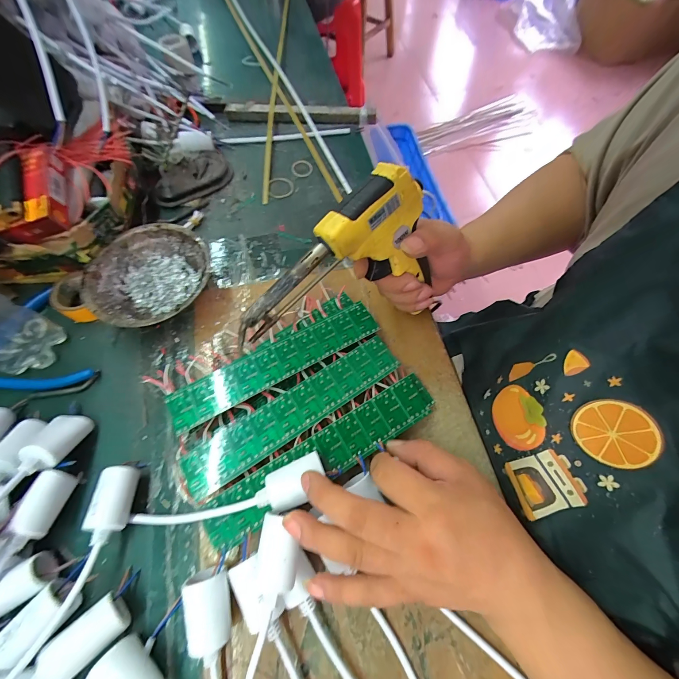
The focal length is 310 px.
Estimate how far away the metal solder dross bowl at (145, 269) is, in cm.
34.7
